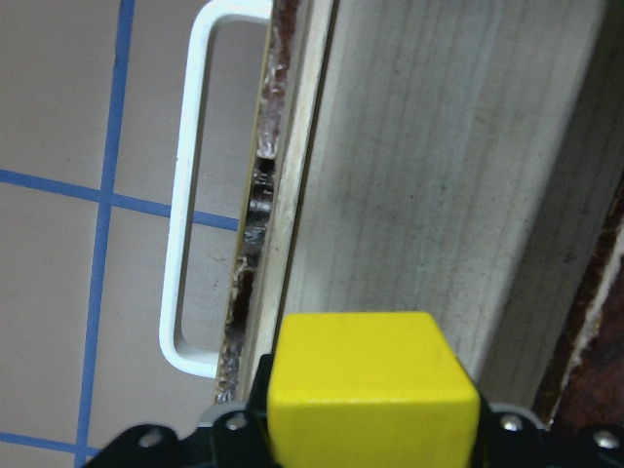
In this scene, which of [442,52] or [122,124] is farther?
[122,124]

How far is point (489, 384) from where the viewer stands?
0.900 feet

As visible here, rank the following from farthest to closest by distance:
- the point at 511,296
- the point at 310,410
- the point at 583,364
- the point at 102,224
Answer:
the point at 102,224 → the point at 511,296 → the point at 583,364 → the point at 310,410

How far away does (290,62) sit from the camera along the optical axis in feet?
0.518

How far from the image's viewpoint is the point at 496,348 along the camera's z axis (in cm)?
26.8

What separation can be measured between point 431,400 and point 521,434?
0.066 feet

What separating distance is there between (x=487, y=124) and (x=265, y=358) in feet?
0.541

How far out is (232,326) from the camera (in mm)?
182

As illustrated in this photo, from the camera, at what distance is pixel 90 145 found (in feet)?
1.147

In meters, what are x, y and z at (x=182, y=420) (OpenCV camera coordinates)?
(-0.126, 0.173, 0.418)

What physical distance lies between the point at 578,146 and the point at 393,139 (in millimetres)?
97

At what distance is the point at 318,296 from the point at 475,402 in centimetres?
15.3

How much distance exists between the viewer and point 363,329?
0.447 ft

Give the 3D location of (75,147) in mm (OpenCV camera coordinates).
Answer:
(-188, -65, 350)

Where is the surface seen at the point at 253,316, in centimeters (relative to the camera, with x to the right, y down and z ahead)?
(-2.7, 3.4, 18.4)

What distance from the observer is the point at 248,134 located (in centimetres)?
34.9

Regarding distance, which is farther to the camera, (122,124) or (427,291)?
(122,124)

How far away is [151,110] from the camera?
0.344 meters

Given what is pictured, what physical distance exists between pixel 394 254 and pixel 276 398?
0.155 meters

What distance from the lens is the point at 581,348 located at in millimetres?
176

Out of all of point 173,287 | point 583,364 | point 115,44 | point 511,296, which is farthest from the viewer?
point 115,44

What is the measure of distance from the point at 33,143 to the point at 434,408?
36.2 cm
